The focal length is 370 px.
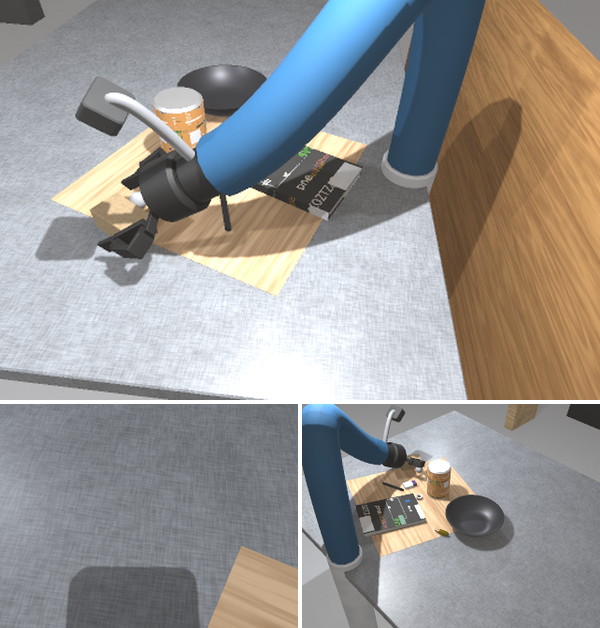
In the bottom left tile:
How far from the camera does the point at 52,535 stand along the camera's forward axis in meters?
0.246

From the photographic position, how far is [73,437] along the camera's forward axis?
316 millimetres

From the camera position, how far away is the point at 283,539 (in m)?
0.262

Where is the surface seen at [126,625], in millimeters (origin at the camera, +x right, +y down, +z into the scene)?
(-13, 63, 208)

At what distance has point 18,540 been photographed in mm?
241

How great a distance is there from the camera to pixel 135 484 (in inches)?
11.22

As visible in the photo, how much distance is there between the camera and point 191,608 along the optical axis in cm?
21.8

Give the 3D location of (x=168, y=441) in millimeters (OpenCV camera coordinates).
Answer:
(16, -63, 323)

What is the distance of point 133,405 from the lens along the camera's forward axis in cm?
35.4

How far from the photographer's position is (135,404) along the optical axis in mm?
355

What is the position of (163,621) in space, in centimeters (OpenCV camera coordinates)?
(0.9, 6.1, 21.1)

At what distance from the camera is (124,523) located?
0.258 metres

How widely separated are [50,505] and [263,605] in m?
0.158
